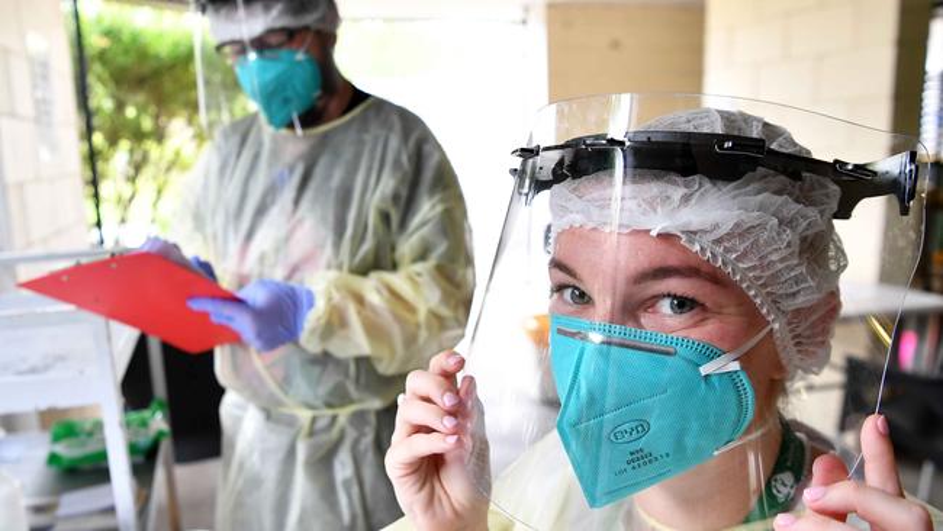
**Question:** The green plastic packaging: more than 7.8 ft from the lens or not? Answer yes or no.
**Answer:** no

**Question:** 8 ft — is the red clipboard closer than that to the camera? Answer yes or no.
**Answer:** yes

**Question:** How far does the camera sit from the purple nitrile glove at x=261, y=312 in feet? Number only.
**Answer:** 4.0

**Question:** Tell me how far it is between the purple nitrile glove at x=261, y=312 and the green plastic packaging at x=92, y=438. Report lengths in feet. Number only.
**Answer:** 1.2

**Question:** Less than 7 ft between the lens and the spot at x=264, y=225? Answer yes or no.
**Answer:** yes

**Question:** Estimate the camera's range to the spot at x=283, y=106. Report lengths in feet. Number only.
**Answer:** 4.2

**Question:** How far away does the spot at x=240, y=363 sit from the point where this was shot in feet? Number only.
**Answer:** 4.3

